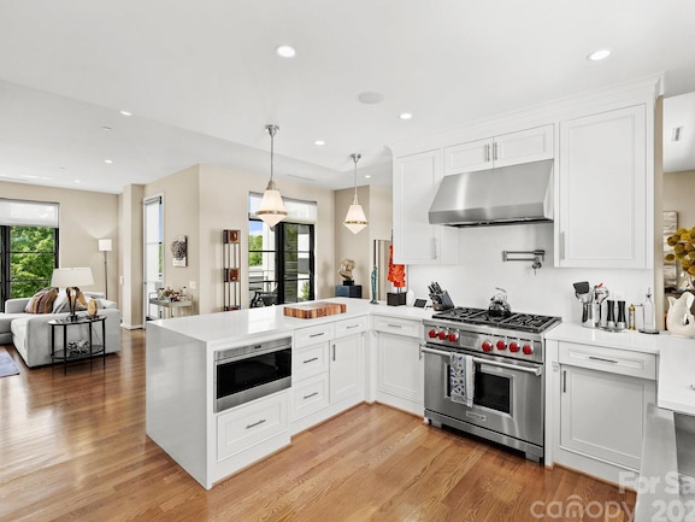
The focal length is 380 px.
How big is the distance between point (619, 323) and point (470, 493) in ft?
5.17

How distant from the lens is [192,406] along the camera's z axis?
2513 millimetres

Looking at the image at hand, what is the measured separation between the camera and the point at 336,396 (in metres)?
3.38

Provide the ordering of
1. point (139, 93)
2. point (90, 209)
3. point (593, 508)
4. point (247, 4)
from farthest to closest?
point (90, 209), point (139, 93), point (593, 508), point (247, 4)

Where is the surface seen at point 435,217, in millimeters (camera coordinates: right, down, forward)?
(776, -382, 3286)

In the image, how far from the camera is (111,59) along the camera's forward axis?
7.56ft

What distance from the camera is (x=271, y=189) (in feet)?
11.6

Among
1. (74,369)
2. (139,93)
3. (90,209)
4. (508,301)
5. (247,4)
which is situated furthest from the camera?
(90,209)

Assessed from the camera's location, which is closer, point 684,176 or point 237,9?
point 237,9

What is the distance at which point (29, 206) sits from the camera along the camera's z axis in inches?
296

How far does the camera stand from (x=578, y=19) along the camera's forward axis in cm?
185

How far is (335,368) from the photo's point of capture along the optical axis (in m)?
3.36

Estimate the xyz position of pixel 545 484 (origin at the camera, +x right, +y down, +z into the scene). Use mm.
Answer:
(1271, 1429, 2419)

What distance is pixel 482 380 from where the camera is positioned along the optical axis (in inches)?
115

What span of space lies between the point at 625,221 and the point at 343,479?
2610 mm

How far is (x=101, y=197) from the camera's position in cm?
835

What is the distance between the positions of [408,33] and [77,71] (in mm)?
2108

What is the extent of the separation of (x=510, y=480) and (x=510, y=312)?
1.28m

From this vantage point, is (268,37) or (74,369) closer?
(268,37)

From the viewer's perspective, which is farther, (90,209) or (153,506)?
(90,209)

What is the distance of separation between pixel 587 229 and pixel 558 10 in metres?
1.57

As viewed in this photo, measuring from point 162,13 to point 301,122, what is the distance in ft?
5.17

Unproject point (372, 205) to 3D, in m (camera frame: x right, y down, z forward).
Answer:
(0.52, -1.11, 7.53)
